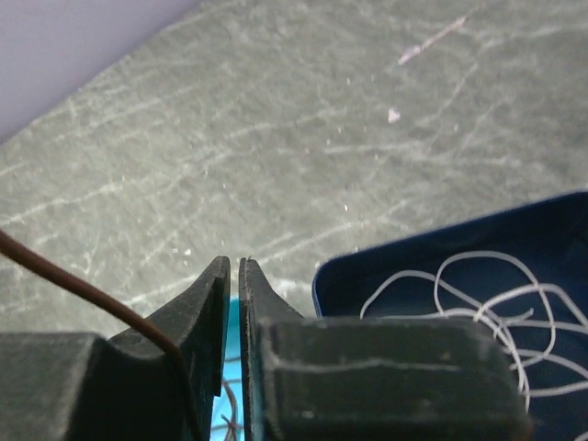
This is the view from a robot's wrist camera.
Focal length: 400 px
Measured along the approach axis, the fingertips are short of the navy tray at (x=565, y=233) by 8 centimeters.
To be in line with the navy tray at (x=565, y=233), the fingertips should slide 22 centimeters right.
